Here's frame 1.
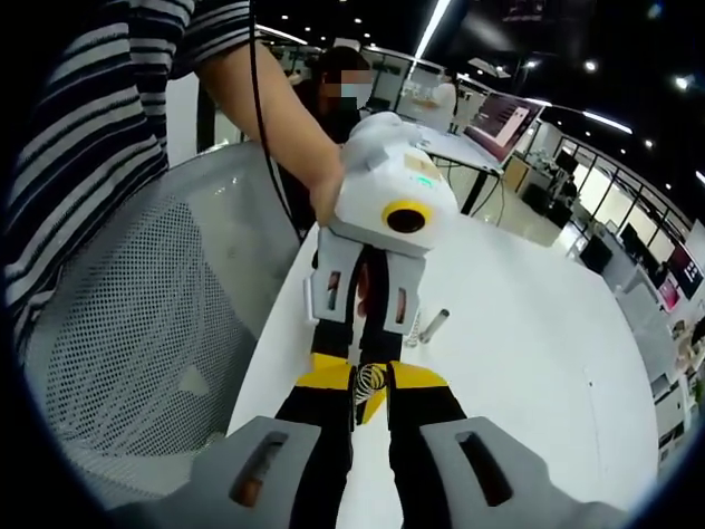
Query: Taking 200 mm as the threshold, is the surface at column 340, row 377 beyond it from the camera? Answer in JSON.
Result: {"answer": false}
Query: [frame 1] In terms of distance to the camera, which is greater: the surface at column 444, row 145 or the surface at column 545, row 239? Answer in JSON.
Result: {"answer": "surface at column 545, row 239"}
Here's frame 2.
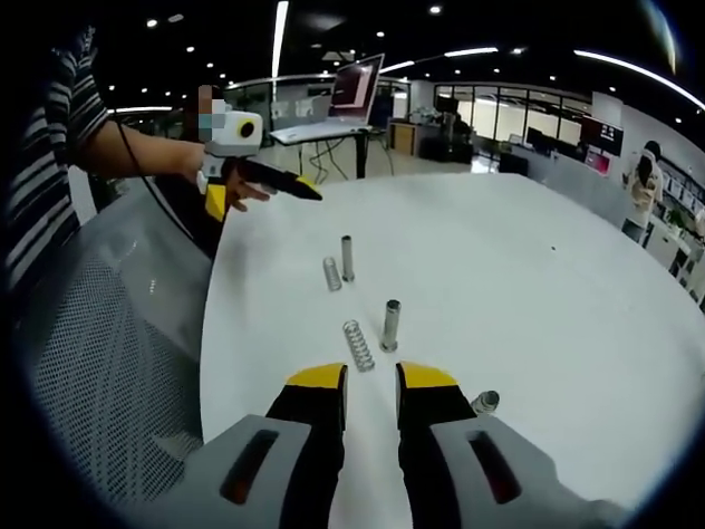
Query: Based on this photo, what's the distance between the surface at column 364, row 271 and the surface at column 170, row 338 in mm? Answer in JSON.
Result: {"answer_mm": 263}
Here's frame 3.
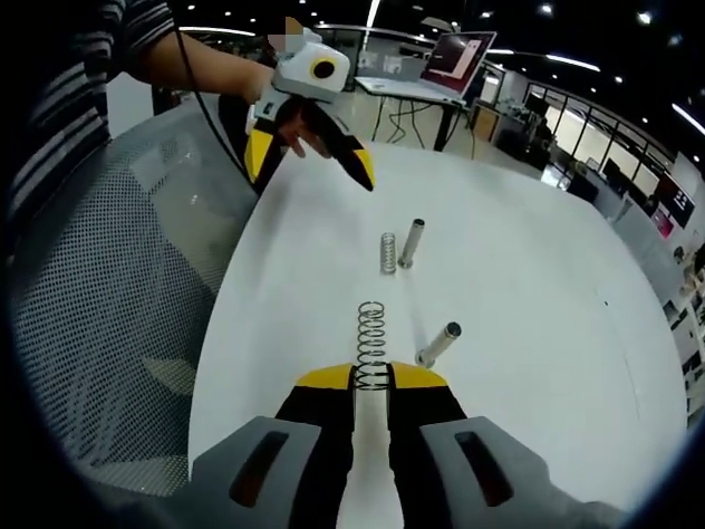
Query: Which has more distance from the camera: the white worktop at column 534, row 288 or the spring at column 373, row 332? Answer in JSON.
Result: {"answer": "white worktop"}
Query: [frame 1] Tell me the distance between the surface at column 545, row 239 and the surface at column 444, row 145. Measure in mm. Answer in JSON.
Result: {"answer_mm": 3519}
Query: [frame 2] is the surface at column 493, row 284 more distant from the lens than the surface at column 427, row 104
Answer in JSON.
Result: {"answer": false}
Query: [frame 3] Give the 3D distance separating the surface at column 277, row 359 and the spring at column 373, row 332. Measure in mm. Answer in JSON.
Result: {"answer_mm": 83}
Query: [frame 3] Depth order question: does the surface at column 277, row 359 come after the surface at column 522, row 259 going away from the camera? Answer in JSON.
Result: {"answer": false}
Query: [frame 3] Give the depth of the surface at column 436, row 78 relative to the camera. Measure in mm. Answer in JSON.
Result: {"answer_mm": 542}
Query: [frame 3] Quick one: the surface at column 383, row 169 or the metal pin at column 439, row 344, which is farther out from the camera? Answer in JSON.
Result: {"answer": "surface at column 383, row 169"}
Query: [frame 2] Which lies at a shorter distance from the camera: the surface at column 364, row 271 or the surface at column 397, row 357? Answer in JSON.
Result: {"answer": "surface at column 397, row 357"}
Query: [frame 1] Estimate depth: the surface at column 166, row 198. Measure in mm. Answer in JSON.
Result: {"answer_mm": 163}
